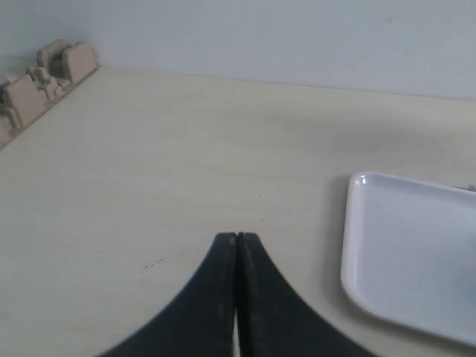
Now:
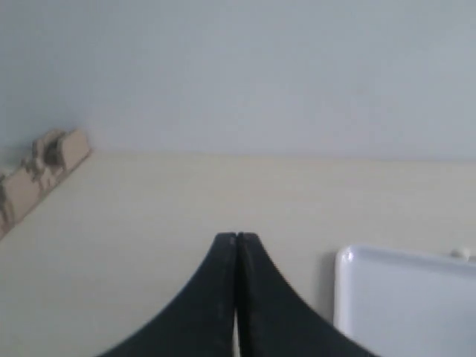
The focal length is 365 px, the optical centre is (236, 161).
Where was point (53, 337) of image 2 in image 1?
[64, 238]
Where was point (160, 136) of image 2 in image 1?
[170, 53]
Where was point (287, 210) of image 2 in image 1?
[300, 135]
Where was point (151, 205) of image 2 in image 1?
[160, 123]
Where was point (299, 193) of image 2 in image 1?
[314, 120]
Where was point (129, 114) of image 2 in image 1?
[137, 26]
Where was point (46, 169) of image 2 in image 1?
[52, 79]
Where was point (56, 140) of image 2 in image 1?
[61, 52]
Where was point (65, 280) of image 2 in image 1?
[74, 187]
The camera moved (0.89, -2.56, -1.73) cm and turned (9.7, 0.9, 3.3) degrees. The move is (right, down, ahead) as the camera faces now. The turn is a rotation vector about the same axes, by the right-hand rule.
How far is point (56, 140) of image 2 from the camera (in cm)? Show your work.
In image 1: (61, 52)
Lens distortion: small
Without the rotation = (61, 52) rotated by (-9.7, -0.9, -3.3) degrees = (56, 126)
Shift in y = 126 - 140 = -14 px
Pixels from centre = 126 - 161 = -35 px
Depth = (focal length * move down - pixels from centre * move ahead) / shift = (365 * (-2.56) - (-35) * (-1.73)) / (-14) = (-934.4 - 60.55) / (-14) = -994.95 / (-14) = 71.1 cm
